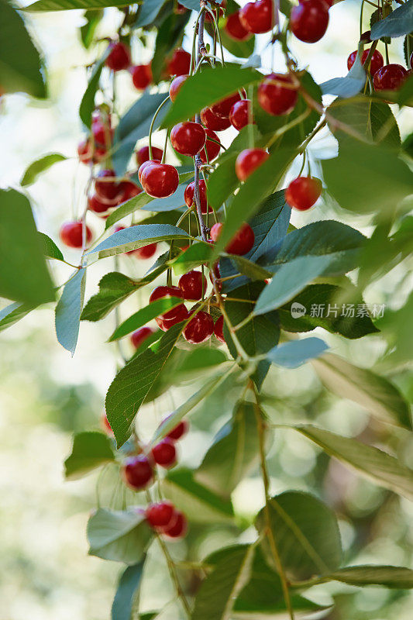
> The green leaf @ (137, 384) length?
Roughly 6 cm.
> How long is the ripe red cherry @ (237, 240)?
Roughly 2 cm.
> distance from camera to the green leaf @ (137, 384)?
Roughly 47 cm.
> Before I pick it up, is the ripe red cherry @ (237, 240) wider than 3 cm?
Nope.
